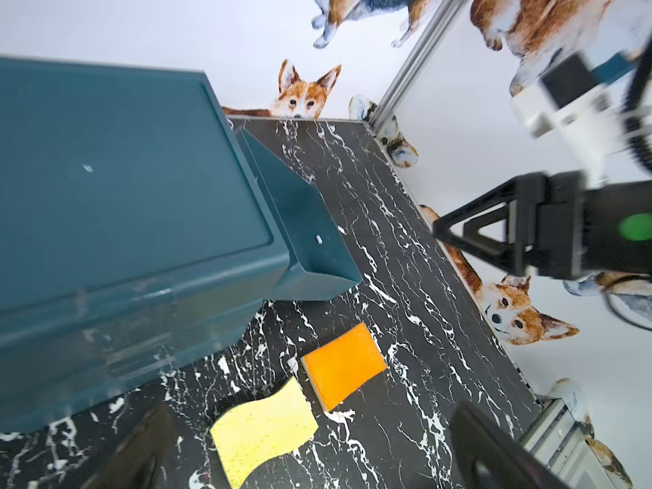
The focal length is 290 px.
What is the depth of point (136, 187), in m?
0.180
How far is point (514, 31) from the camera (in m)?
0.531
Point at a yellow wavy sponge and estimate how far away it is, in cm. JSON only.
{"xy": [264, 433], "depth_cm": 32.4}
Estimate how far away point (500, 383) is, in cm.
52.6
